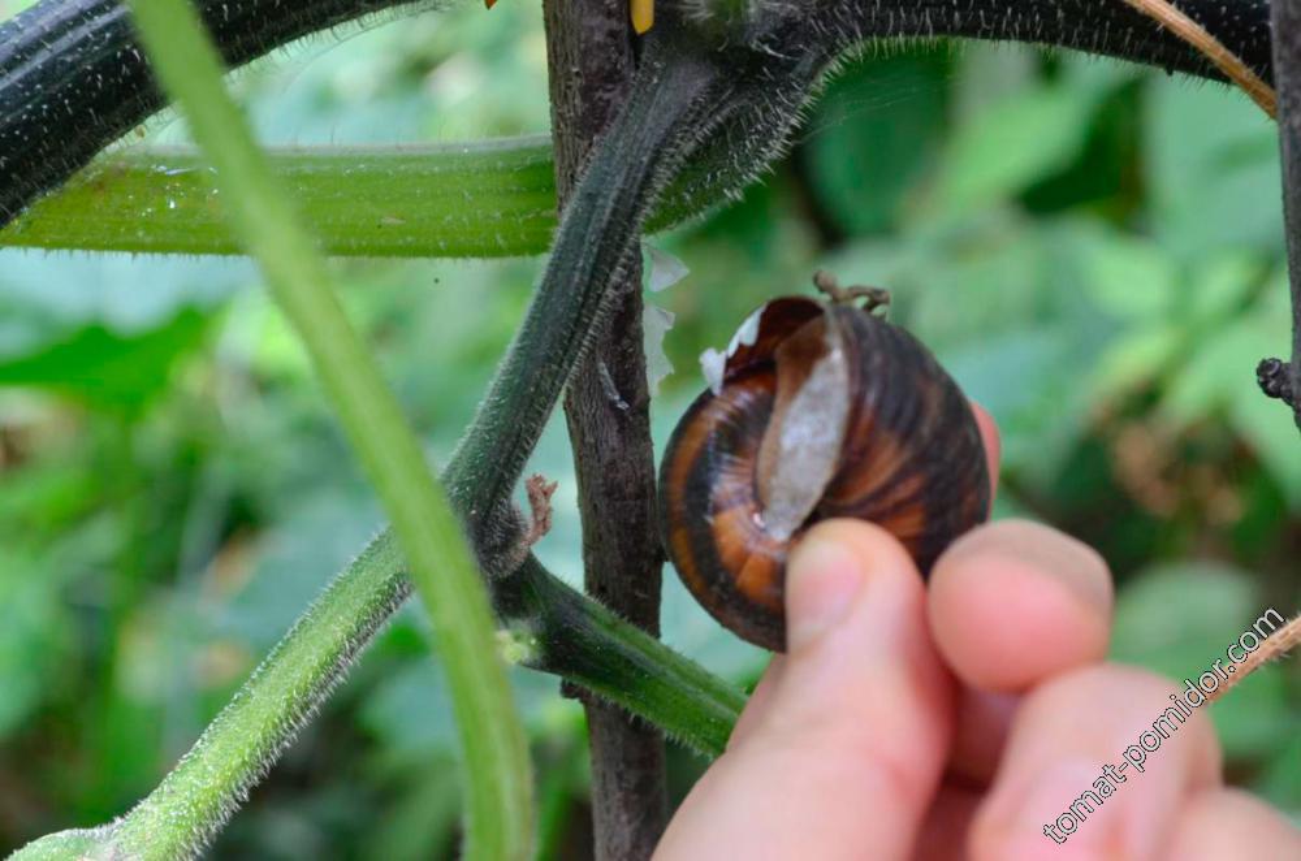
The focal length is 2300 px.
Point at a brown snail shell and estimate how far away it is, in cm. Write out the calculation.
Location: (813, 457)
Endpoints: (670, 556), (941, 368)
Apparent span = sqrt((941 - 670)**2 + (556 - 368)**2) = 330 px
Physical span ~ 3.4 cm
Depth = focal length * physical span / apparent span = 2300 * 3.4 / 330 = 23.7 cm
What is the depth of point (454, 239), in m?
0.301
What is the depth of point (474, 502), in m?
0.257
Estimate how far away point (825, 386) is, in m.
0.236
